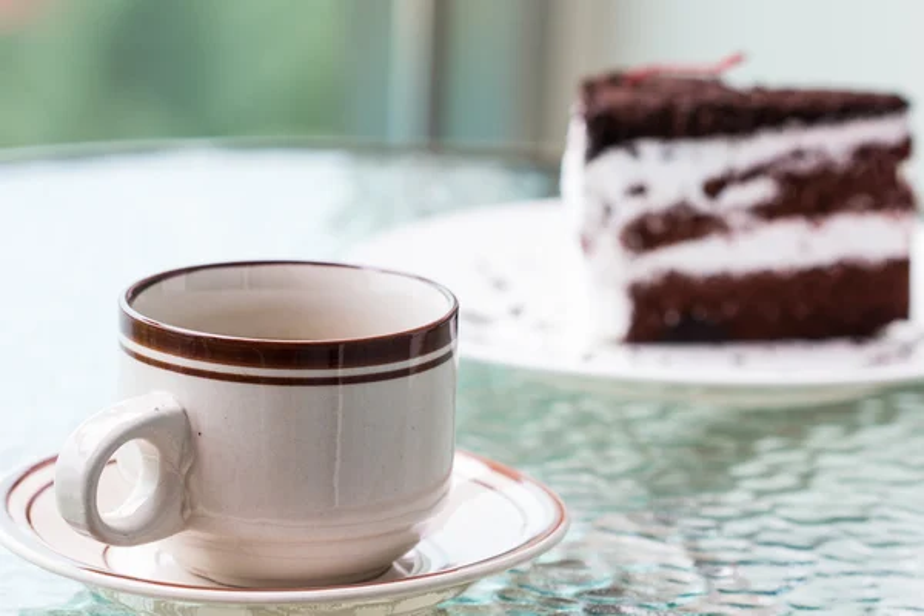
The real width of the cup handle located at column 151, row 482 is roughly 3 cm.
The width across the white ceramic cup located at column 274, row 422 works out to 7 cm.
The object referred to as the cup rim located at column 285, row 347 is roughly 7 cm long.
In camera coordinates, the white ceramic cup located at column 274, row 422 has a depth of 44 cm.
